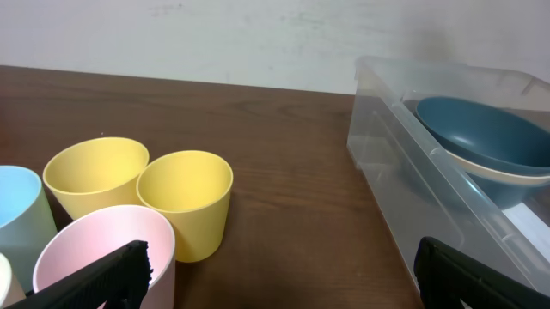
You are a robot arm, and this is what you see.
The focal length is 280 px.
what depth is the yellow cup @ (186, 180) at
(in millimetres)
274 mm

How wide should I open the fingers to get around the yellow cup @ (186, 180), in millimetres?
63 mm

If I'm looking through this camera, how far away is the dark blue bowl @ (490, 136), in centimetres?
39.8 cm

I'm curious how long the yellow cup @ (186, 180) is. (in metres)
0.097 m

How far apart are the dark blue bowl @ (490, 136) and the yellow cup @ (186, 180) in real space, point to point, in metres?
0.418 m

